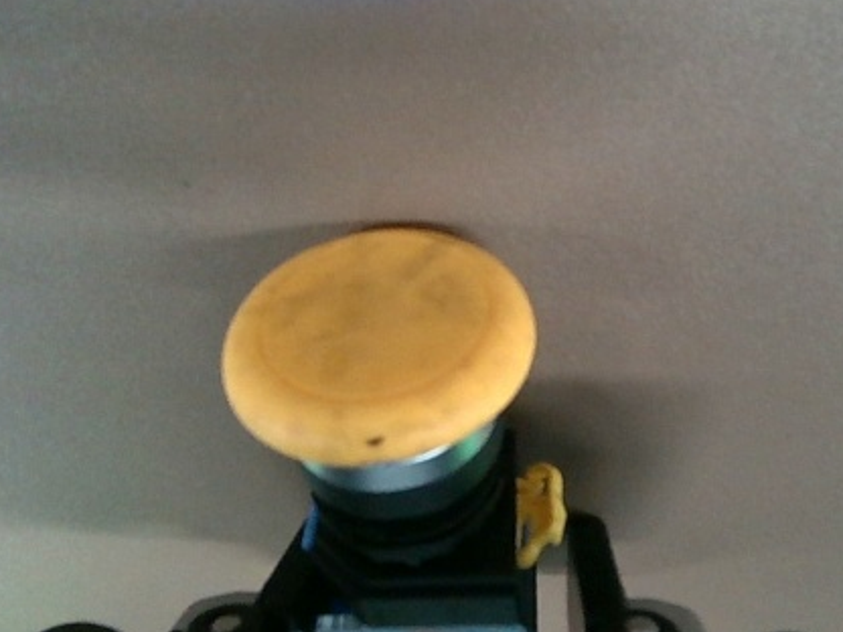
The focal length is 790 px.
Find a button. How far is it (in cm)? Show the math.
Pixel: (379, 347)
Endpoints: (225, 394), (527, 300)
Span in the image = √((527 - 225)² + (394 - 300)²) = 316 px
Physical span ≈ 3.7 cm
Depth = focal length × physical span / span in the image = 790 × 3.7 / 316 = 9.2 cm
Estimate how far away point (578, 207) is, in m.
0.10
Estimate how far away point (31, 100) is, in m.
0.10
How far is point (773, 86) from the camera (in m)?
0.09
